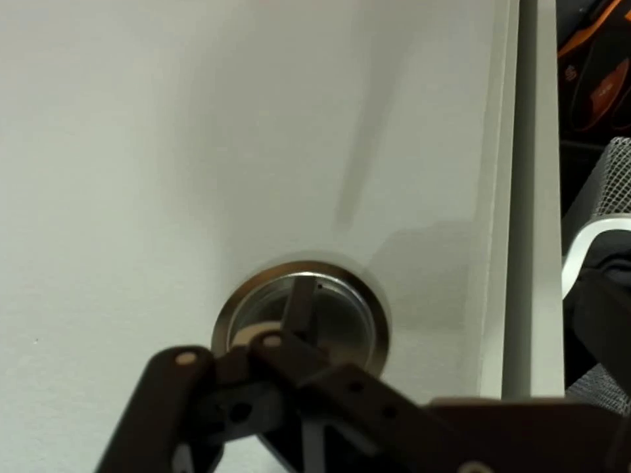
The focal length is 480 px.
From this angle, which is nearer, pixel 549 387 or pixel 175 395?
pixel 175 395

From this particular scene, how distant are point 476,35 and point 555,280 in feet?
0.520

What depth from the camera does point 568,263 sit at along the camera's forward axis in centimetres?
33.7

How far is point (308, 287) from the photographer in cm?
14.7

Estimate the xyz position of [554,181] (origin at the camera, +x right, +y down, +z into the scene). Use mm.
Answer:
(174, -40, 339)

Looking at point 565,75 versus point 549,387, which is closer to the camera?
point 549,387

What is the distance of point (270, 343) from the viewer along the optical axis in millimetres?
115

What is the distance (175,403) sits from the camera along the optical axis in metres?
0.096

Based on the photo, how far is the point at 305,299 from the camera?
14.0 cm

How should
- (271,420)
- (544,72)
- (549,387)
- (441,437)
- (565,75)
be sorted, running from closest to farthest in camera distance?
1. (441,437)
2. (271,420)
3. (549,387)
4. (544,72)
5. (565,75)

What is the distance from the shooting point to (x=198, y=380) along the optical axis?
10.3 cm

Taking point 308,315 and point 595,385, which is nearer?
point 308,315

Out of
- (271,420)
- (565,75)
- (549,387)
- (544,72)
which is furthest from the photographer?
(565,75)

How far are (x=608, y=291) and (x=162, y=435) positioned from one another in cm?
12.2

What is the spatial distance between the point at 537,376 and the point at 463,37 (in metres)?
0.198

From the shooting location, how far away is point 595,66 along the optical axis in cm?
60.5

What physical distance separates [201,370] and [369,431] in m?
0.042

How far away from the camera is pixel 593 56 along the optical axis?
0.594 meters

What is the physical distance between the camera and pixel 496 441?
3.24 inches

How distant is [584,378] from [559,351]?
13.9cm

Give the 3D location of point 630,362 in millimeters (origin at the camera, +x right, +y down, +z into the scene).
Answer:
(84, 34, 121)

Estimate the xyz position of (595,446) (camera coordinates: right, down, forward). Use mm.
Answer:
(49, 37, 80)
